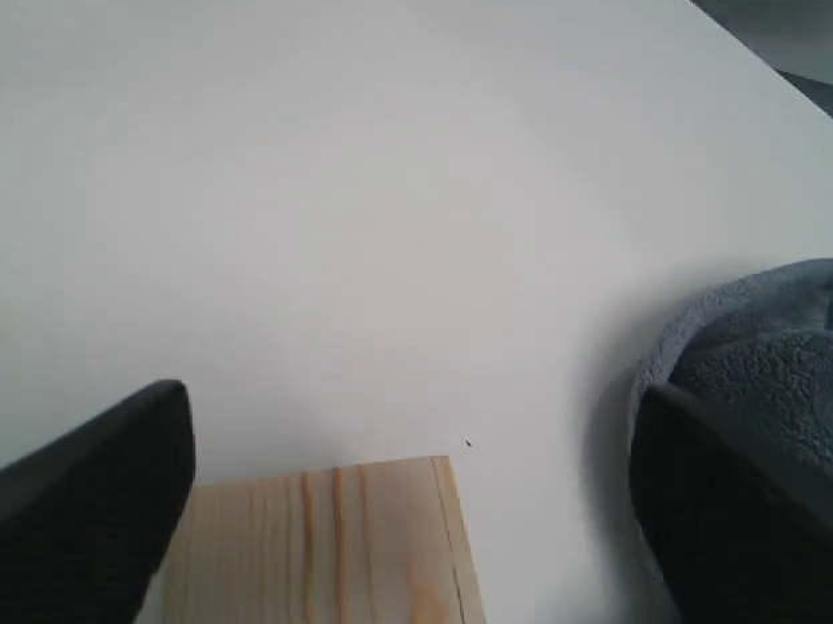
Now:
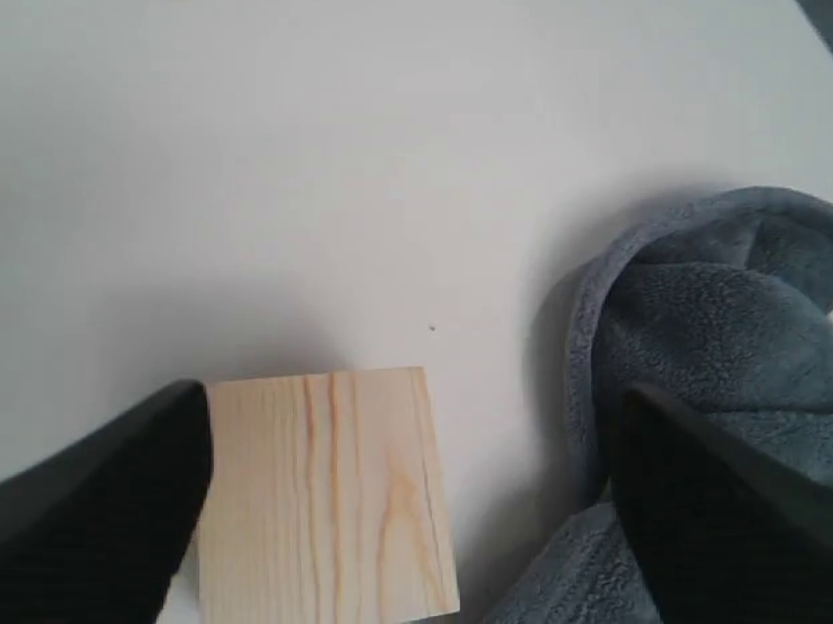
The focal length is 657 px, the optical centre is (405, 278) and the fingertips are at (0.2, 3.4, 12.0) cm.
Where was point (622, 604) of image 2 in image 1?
out of view
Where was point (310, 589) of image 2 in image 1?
out of view
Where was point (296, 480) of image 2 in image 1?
[290, 608]
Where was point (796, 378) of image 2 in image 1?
out of view
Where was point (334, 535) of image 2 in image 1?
out of view
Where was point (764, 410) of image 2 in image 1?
out of view
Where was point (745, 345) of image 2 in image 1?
out of view
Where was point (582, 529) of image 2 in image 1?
out of view
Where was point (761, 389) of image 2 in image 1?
out of view
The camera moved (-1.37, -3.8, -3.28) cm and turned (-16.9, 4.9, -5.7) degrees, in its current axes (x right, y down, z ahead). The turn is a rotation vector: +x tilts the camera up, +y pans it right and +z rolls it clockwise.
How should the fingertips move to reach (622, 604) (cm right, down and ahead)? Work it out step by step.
In image 1: out of view, so can't triangulate
Depth by eye ≈ 24.7 cm
Right of the camera ≈ 8.0 cm
Down from the camera ≈ 12.1 cm
Offset = (right, down, depth) - fingertips = (8.0, 12.1, 24.7) - (0.2, 3.4, 12.0) = (7.8, 8.7, 12.7) cm
Would the fingertips close on that exact spot? no
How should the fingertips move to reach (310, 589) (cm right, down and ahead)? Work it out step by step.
In image 1: out of view, so can't triangulate
Depth by eye ≈ 20.1 cm
Right of the camera = (x - centre x) · depth / focal length = (310 - 405) · 20.1 / 657 = -2.9 cm
Down from the camera = (y - centre y) · depth / focal length = (589 - 278) · 20.1 / 657 = 9.5 cm
Offset = (right, down, depth) - fingertips = (-2.9, 9.5, 20.1) - (0.2, 3.4, 12.0) = (-3.1, 6.1, 8.1) cm
Would the fingertips close on that exact spot? no
